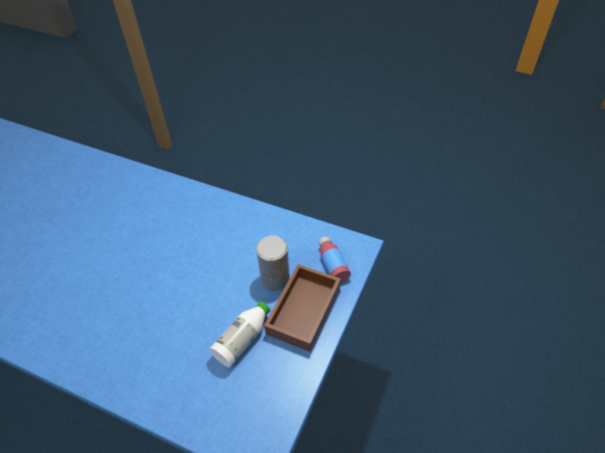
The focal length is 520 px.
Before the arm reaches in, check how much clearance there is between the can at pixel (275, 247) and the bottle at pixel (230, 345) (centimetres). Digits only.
5.1
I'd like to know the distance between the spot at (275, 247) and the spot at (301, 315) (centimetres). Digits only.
15.9
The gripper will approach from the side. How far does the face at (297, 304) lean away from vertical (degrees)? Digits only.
90
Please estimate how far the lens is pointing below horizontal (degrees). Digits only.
50
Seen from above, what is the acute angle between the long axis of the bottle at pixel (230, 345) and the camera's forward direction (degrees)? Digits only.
38
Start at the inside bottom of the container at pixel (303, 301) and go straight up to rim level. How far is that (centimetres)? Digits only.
3.1
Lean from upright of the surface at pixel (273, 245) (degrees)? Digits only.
90
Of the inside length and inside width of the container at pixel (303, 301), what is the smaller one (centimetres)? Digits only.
8.7
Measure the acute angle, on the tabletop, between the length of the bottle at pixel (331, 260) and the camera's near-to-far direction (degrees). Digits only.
18
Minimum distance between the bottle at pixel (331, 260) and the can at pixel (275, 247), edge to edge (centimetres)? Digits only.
8.2
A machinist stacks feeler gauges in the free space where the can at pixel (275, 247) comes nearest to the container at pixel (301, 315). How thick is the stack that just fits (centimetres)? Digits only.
0.8
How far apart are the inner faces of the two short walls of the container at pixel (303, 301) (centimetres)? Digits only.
15.3
